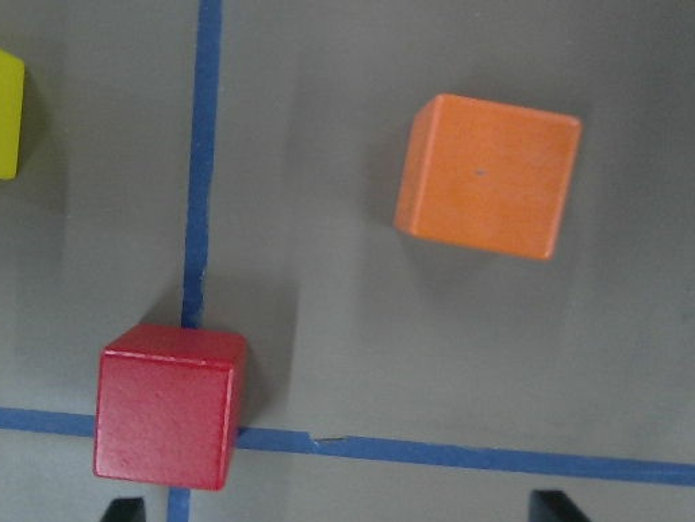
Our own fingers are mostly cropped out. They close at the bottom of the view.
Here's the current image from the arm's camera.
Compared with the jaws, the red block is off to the left.
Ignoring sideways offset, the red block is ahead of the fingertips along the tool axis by 0.061 meters.
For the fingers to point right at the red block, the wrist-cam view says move up.
